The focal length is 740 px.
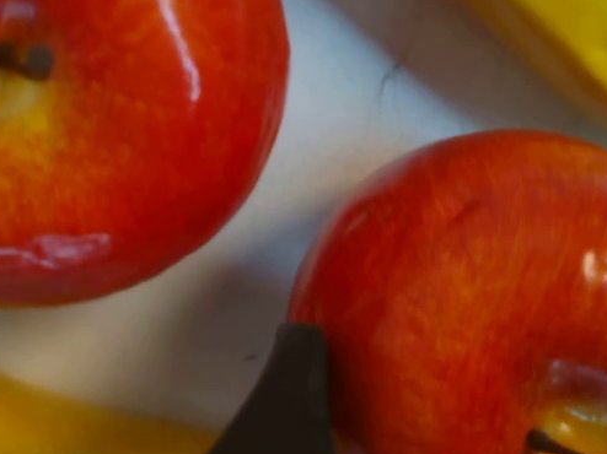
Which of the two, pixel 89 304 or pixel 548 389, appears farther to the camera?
pixel 89 304

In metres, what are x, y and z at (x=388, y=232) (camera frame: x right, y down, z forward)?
(0.012, 0.001, 0.105)

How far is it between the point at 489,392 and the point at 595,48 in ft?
0.224

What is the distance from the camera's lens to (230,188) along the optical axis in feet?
0.353

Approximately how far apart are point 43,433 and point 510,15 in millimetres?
121

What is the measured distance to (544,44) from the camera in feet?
0.459

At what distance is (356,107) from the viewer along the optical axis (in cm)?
16.2

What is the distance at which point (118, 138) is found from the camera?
96 mm

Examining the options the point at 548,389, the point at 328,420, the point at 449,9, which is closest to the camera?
the point at 328,420

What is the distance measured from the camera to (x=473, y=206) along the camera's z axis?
0.340 ft

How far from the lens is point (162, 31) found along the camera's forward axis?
94mm

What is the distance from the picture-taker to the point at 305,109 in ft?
0.530

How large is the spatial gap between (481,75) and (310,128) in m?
0.038

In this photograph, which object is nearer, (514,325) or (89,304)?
(514,325)

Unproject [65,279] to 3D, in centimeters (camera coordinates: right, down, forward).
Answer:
(-3.3, 0.7, 10.2)

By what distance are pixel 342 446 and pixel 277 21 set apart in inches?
2.49

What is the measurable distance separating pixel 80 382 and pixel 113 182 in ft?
0.299

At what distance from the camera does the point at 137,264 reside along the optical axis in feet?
0.344

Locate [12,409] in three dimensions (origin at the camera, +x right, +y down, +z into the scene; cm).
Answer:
(-5.9, 3.7, 15.1)

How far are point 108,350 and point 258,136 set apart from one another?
0.086 metres

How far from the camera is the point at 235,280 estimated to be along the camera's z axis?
17.0cm

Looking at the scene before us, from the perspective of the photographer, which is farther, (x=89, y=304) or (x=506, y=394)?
(x=89, y=304)

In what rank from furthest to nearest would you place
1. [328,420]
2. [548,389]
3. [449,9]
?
[449,9] > [548,389] > [328,420]
